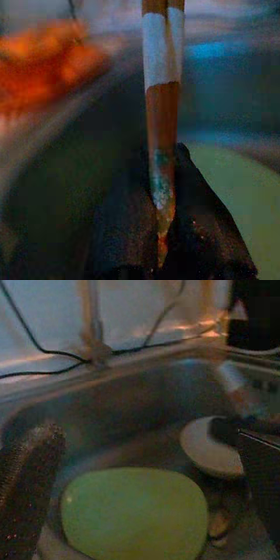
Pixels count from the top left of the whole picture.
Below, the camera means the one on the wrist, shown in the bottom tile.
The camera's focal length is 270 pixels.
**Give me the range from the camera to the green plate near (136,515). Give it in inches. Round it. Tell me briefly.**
In camera coordinates, the green plate near (136,515) has a depth of 17in.

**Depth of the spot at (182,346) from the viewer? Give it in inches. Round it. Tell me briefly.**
The camera is separated from the spot at (182,346) by 26in.

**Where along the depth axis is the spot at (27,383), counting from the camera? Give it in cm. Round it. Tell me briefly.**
The depth of the spot at (27,383) is 47cm.

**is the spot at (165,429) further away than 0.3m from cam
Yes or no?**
yes

